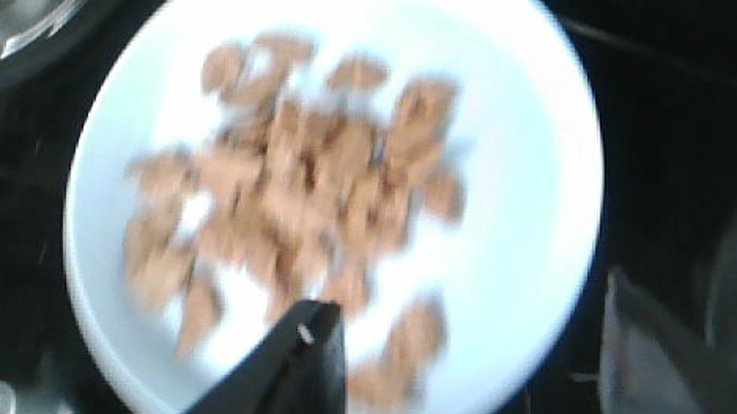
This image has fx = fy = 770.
[INFO] the meat near <295, 195> z-depth (cm): 27.3
[INFO] the meat near <295, 195> side relative to gripper (left/right): left
